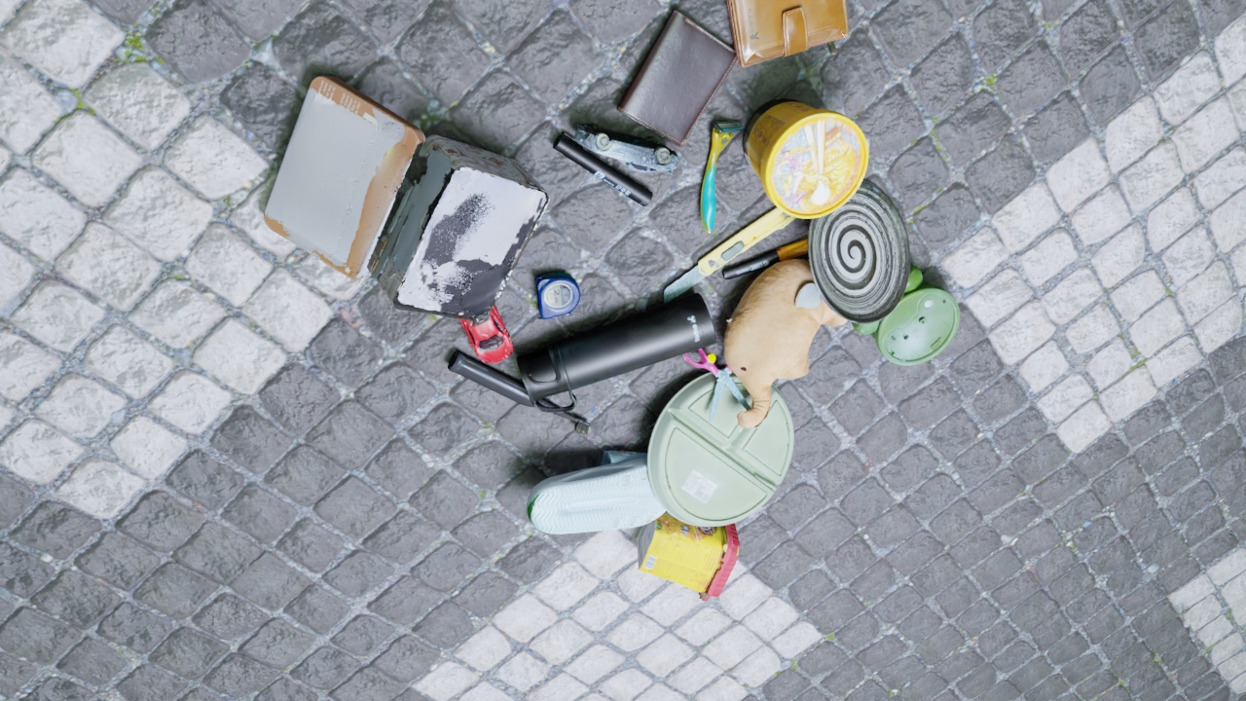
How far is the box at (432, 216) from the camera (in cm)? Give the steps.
Opposite edges: (283, 155), (517, 261)
True size across the view ≈ 27.2 cm
Apparent size = √((517 - 283)² + (261 - 155)²) = 257 px
Focal length ≈ 890 px
Distance from the camera = focal length × true size / apparent size = 890 × 27.2 / 257 = 94.2 cm
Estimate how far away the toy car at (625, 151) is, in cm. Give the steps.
Opposite edges: (573, 135), (677, 165)
True size across the view ≈ 12.0 cm
Apparent size = √((677 - 573)² + (165 - 135)²) = 108 px
Distance from the camera = focal length × true size / apparent size = 890 × 12.0 / 108 = 98.9 cm
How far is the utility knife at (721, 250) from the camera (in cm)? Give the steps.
Opposite edges: (662, 295), (786, 213)
True size across the view ≈ 18.5 cm
Apparent size = √((786 - 662)² + (295 - 213)²) = 149 px
Distance from the camera = focal length × true size / apparent size = 890 × 18.5 / 149 = 110.5 cm
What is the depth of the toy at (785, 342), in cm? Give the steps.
Opposite edges: (841, 315), (739, 424)
True size across the view ≈ 19.1 cm
Apparent size = √((841 - 739)² + (424 - 315)²) = 149 px
Distance from the camera = focal length × true size / apparent size = 890 × 19.1 / 149 = 114.1 cm
